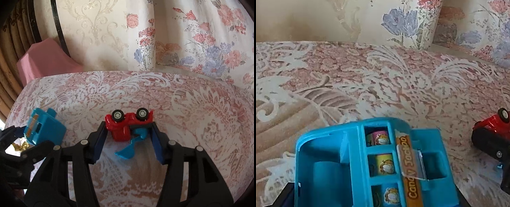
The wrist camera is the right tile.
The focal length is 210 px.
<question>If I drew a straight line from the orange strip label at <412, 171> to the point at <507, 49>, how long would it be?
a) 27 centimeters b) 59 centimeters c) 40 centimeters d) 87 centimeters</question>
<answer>b) 59 centimeters</answer>
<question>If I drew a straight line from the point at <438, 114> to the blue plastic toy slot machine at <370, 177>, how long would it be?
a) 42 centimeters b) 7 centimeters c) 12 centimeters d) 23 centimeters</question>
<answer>c) 12 centimeters</answer>
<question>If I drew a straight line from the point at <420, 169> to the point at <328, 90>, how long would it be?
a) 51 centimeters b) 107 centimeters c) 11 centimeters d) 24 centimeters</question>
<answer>c) 11 centimeters</answer>
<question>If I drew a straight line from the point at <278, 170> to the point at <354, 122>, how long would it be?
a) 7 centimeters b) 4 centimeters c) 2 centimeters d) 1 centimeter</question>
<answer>a) 7 centimeters</answer>
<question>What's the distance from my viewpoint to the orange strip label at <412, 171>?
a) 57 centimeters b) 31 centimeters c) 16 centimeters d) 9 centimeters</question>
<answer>d) 9 centimeters</answer>
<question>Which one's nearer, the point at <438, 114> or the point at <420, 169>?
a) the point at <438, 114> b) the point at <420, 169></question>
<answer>b) the point at <420, 169></answer>
